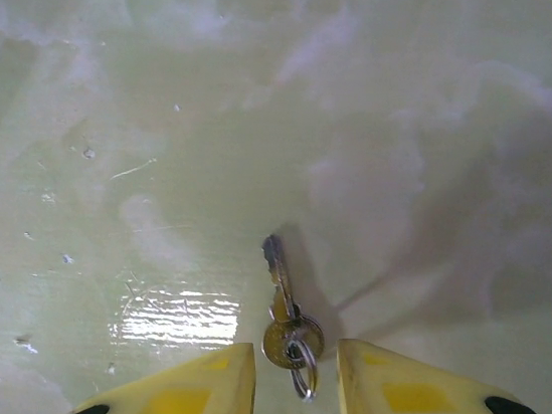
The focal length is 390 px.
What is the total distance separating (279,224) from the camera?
0.099m

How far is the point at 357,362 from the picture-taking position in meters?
0.077

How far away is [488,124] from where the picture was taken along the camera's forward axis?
0.086m

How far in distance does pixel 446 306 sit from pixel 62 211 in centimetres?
10.7

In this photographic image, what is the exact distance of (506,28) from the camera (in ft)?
0.272

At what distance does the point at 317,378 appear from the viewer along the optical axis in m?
0.101

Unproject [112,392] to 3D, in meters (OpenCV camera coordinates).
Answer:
(-0.029, 0.033, 0.070)

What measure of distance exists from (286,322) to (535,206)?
6.5cm

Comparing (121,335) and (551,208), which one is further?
(121,335)

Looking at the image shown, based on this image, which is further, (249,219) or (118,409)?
(249,219)

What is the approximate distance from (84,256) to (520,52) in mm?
122

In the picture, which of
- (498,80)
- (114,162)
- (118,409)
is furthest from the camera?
(114,162)

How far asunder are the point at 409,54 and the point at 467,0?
16mm

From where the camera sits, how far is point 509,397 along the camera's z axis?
2.50 inches

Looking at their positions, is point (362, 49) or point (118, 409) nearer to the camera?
point (118, 409)

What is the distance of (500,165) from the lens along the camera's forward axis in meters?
0.086

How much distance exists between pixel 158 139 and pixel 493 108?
0.082 meters

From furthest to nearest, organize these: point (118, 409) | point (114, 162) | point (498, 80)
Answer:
1. point (114, 162)
2. point (498, 80)
3. point (118, 409)

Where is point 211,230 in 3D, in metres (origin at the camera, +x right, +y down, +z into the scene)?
(-0.017, 0.006, 0.104)

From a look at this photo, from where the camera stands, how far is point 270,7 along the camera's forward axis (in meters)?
0.094

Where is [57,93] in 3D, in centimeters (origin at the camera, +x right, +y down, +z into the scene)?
(-6.1, -3.1, 11.0)

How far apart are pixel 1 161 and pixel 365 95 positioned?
0.105 m

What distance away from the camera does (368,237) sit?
95 mm
